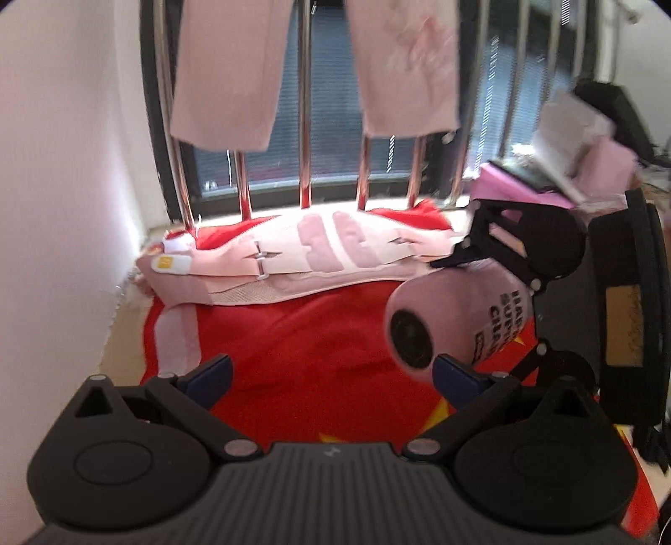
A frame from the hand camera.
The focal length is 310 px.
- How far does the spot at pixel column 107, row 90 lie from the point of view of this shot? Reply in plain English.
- Seen from the camera, the spot at pixel column 107, row 90 lies at a depth of 41.5 cm.
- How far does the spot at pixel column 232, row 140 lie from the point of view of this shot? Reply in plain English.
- Seen from the camera, the spot at pixel column 232, row 140 lies at a depth of 45.2 cm.
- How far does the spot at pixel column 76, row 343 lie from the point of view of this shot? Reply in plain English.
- Seen from the camera, the spot at pixel column 76, row 343 lies at a depth of 32.4 cm.
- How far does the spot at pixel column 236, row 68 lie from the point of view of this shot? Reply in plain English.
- Seen from the camera, the spot at pixel column 236, row 68 lies at a depth of 37.7 cm.
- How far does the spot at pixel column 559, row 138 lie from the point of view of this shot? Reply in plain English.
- Seen from the camera, the spot at pixel column 559, row 138 lies at a depth of 58.6 cm.
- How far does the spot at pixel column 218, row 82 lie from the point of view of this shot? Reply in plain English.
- Seen from the camera, the spot at pixel column 218, row 82 lies at a depth of 38.7 cm.
